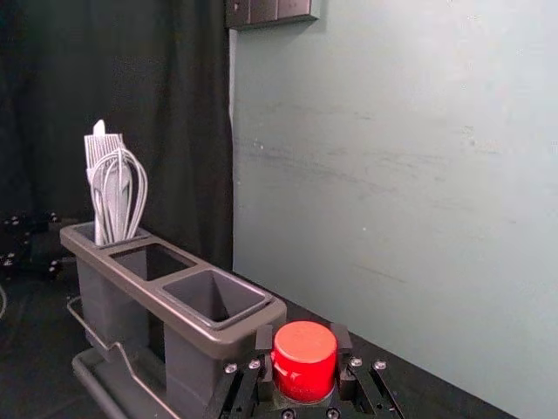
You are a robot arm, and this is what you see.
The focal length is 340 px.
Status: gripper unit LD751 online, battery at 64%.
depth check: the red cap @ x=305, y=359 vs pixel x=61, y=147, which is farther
Farther: pixel x=61, y=147
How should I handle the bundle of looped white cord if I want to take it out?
Lift it gently, keeping the loops together.
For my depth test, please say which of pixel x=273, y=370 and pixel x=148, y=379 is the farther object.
Pixel x=148, y=379 is further away.
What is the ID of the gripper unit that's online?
The gripper unit that's online is LD751.
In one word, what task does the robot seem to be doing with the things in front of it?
Organising
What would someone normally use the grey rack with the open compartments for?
It is normally used to hold and organise small items upright.
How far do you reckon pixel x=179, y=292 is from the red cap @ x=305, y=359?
Estimated: 13.6 cm.
